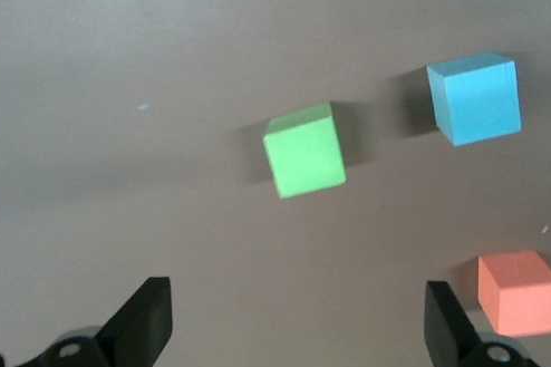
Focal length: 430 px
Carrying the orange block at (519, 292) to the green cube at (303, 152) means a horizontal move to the left in the frame.
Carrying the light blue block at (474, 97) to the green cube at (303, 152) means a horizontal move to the left in the frame.
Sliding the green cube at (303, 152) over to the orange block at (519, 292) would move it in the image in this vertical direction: down.
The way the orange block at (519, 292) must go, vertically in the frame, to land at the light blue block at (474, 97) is up.
